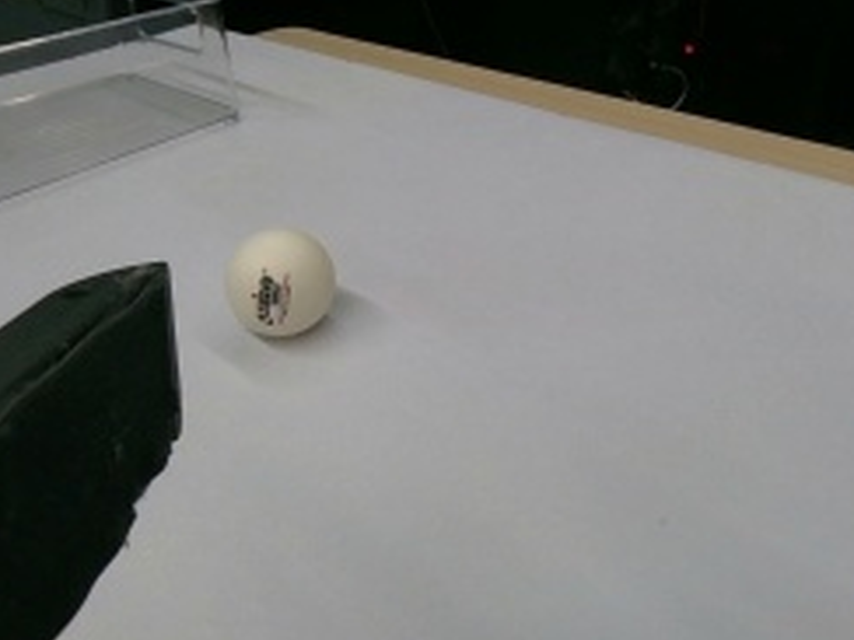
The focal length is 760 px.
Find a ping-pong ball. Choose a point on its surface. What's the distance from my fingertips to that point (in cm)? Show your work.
Where the fingertips would meet: at (531, 274), depth ~ 11.2 cm
Ping-pong ball: at (278, 274), depth ~ 26.7 cm
Forward = object depth - fingertip depth = 26.7 - 11.2 = 15.5 cm
Right of the fingertips ~ -7.7 cm
Down from the fingertips ~ 0.9 cm
Straight-line distance = sqrt(forward**2 + right**2 + down**2) = sqrt(15.5**2 + (-7.7)**2 + 0.9**2) = 17.3 cm
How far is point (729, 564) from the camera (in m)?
0.199
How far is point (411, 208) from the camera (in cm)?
38.1
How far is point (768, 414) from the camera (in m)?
0.247
